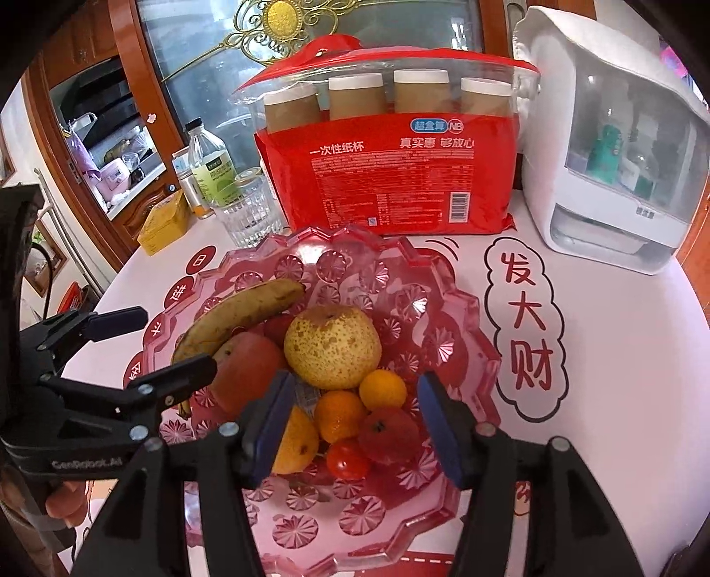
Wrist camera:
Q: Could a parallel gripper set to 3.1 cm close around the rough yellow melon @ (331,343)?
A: No
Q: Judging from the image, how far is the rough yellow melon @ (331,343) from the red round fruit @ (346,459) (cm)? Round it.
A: 8 cm
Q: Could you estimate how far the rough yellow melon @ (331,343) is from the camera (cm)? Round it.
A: 17 cm
